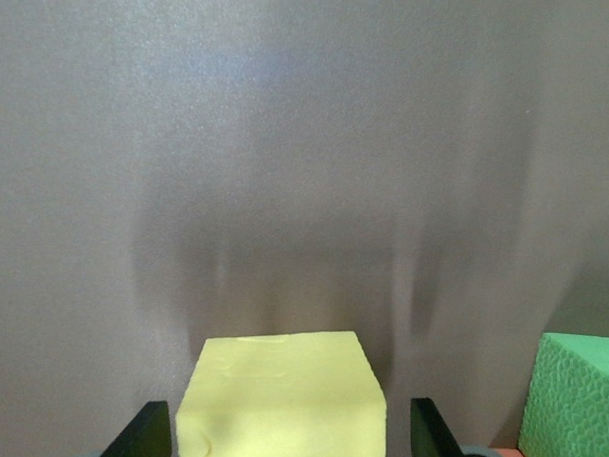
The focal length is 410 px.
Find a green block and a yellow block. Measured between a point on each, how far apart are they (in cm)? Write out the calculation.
Green block: at (589, 407), depth ≈ 15.8 cm
Yellow block: at (281, 414), depth ≈ 11.7 cm
Gap in the image plane ≈ 11.7 cm
Depth gap = 15.8 - 11.7 = 4.1 cm
Total distance = √(gap in the image plane² + depth gap²) = √(11.7² + 4.1²) = 12.4 cm
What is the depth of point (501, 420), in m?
0.197
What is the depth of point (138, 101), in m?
0.152
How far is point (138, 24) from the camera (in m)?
0.147
